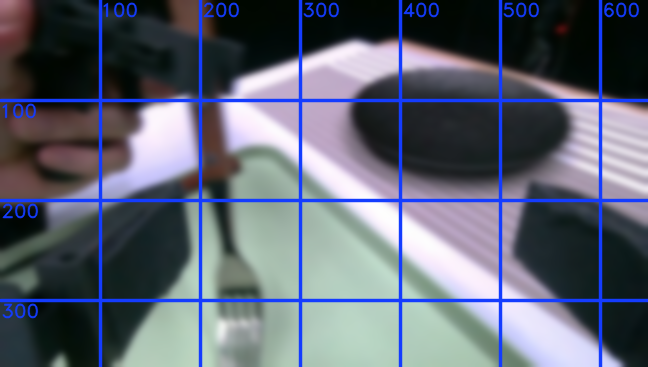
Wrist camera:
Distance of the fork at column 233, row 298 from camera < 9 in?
yes
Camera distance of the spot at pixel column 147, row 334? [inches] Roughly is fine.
8 in
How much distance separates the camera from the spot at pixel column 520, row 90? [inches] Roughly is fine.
14 in
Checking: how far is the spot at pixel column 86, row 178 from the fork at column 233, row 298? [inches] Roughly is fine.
5 in
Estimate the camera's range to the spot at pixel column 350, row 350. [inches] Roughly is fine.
7 in
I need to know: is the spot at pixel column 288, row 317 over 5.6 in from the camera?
yes
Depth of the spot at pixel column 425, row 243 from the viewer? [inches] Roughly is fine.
9 in
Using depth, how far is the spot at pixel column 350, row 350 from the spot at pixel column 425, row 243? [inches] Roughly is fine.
4 in
